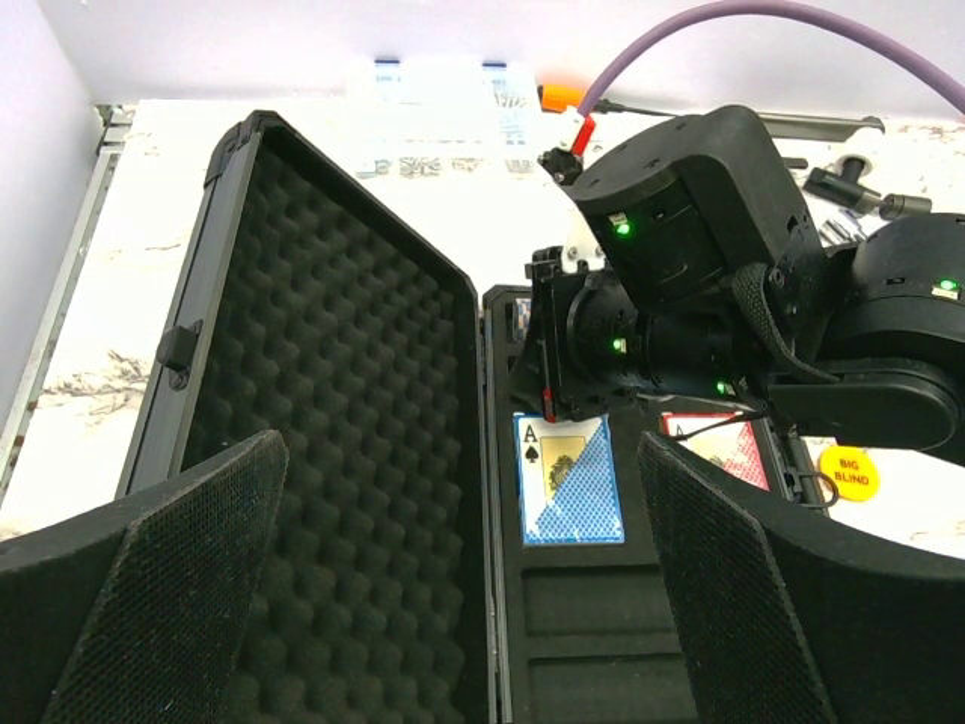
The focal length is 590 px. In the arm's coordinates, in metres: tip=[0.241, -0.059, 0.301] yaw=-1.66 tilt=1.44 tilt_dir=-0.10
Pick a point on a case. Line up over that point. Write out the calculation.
Case: at (323, 328)
Where the gripper would land: (439, 610)
Error right in the image ≈ -0.076 m
Error up in the image ≈ 0.141 m
Image right, in the arm's axes = (cos(yaw), sin(yaw)) = (cos(-1.66), sin(-1.66)) = (-0.089, -0.996)
Image up, in the arm's axes = (-sin(yaw), cos(yaw)) = (0.996, -0.089)
Move = error right · image right + error up · image up = -0.076 · (-0.089, -0.996) + 0.141 · (0.996, -0.089) = (0.147, 0.063) m
Target = tip + move = (0.241, -0.059) + (0.147, 0.063) = (0.388, 0.004) m
Distance to move = √(0.147² + 0.063²) = 0.160 m
Already lined up (within 0.02 m)? 0.160 ≥ 0.02, so no
